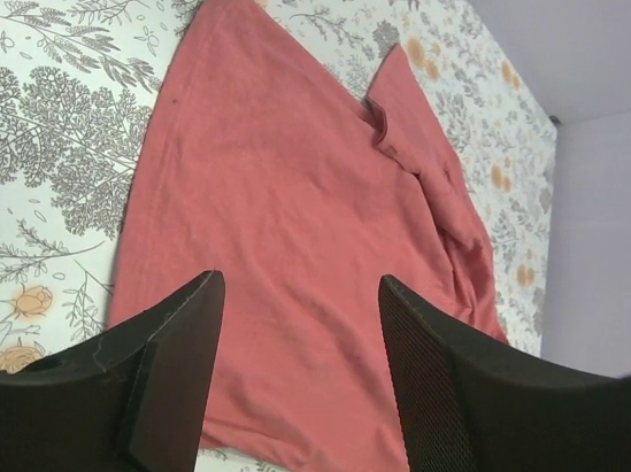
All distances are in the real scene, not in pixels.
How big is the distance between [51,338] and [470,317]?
516mm

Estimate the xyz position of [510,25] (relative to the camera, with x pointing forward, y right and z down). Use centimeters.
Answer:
(75.9, 33.0, -35.5)

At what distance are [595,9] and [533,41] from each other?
4.00 inches

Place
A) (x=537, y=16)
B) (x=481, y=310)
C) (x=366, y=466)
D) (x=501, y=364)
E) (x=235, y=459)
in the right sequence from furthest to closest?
(x=537, y=16) → (x=481, y=310) → (x=366, y=466) → (x=235, y=459) → (x=501, y=364)

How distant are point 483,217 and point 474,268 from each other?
0.379ft

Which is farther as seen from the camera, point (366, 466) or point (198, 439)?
point (366, 466)

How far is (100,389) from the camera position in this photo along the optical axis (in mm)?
62

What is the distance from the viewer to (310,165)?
0.436m

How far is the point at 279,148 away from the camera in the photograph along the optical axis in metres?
0.410

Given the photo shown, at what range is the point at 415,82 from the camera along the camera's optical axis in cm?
57.6

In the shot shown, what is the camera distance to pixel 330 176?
45.2 centimetres

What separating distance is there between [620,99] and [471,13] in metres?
0.387

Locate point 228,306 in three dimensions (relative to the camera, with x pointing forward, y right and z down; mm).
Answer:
(362, -71, 56)

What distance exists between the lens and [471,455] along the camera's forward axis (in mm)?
68

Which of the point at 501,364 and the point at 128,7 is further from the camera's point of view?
the point at 128,7

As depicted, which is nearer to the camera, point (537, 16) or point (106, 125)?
point (106, 125)

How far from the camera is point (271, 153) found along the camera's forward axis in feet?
1.322

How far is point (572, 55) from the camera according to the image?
2.599 feet

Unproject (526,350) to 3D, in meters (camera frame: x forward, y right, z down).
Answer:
(0.781, 0.362, 0.197)

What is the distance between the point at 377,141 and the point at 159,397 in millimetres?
420

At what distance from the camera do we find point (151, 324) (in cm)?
9.6

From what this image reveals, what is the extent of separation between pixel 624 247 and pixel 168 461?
0.935m

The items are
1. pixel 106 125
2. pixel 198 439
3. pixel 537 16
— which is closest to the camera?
pixel 198 439
